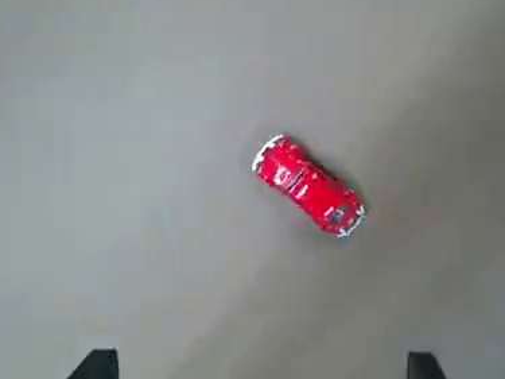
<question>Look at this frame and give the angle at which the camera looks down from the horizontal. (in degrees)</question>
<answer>80 degrees.</answer>
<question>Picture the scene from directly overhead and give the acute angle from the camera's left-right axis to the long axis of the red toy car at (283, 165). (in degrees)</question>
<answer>37 degrees.</answer>
